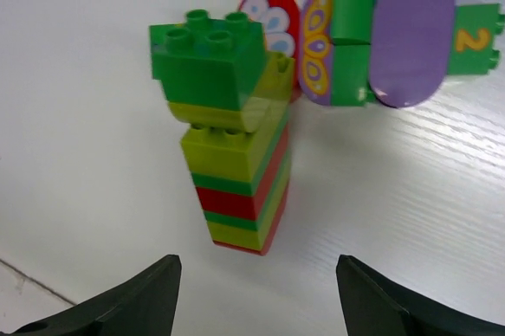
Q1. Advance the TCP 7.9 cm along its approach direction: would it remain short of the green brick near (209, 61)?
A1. No

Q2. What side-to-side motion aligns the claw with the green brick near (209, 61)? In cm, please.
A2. Left by 1.5 cm

